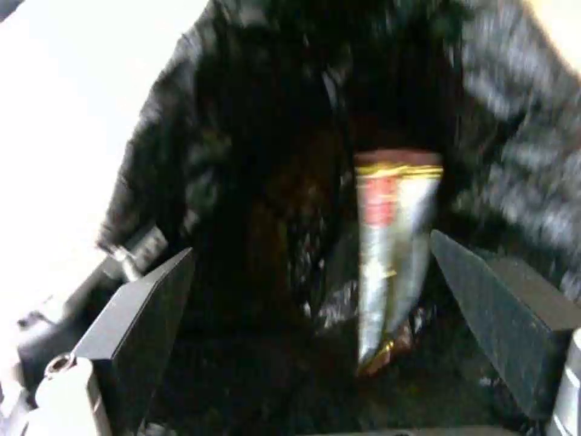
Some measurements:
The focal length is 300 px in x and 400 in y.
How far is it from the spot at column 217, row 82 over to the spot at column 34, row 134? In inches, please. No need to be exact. 14 inches
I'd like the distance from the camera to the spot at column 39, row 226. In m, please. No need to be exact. 0.43 metres
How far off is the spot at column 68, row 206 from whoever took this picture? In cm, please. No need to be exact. 44 centimetres
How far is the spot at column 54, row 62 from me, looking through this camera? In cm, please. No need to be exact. 43 centimetres
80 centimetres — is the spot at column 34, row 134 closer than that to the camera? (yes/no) Yes
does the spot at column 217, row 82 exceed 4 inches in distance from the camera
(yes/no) Yes
